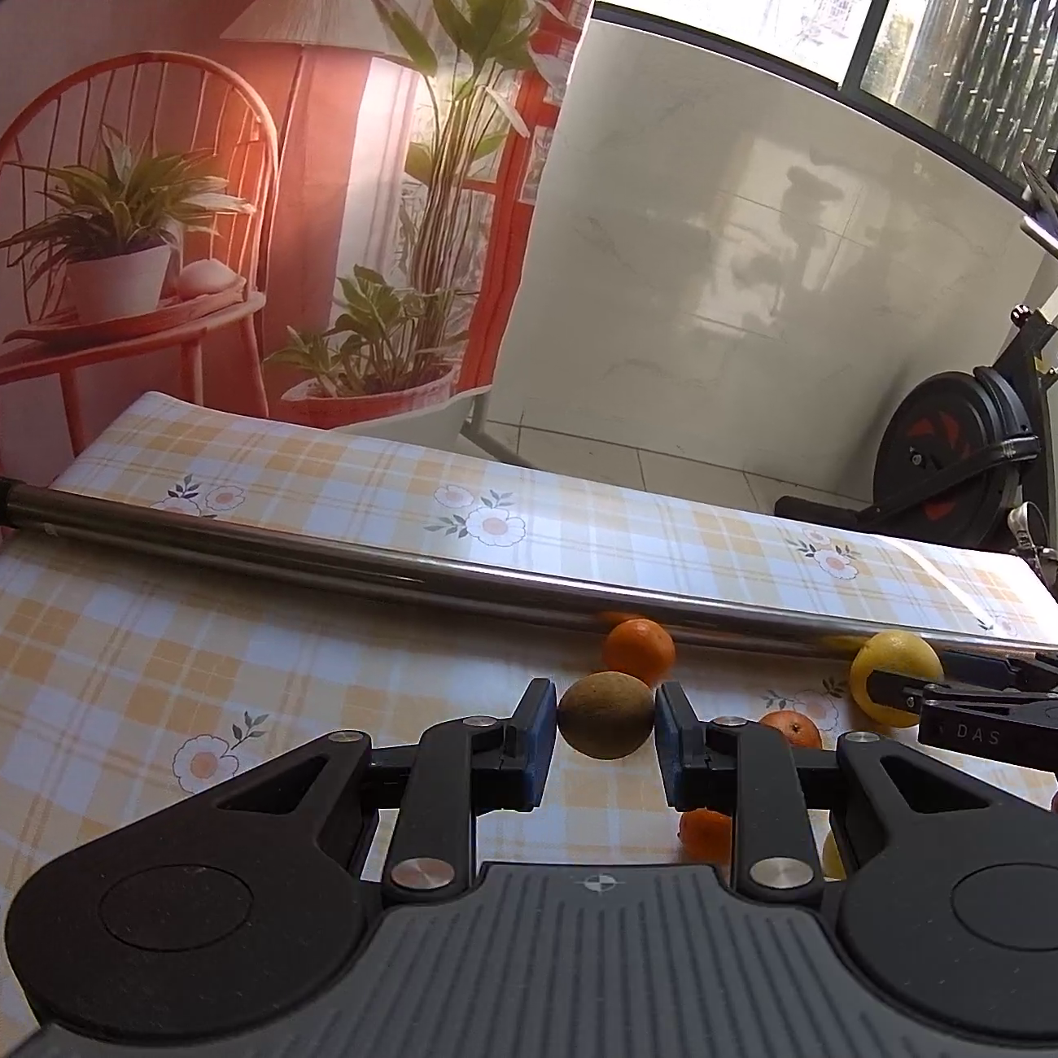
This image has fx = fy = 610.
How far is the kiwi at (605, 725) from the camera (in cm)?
14.7
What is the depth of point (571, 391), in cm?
140.9
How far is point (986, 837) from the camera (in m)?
0.059
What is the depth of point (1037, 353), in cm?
95.8
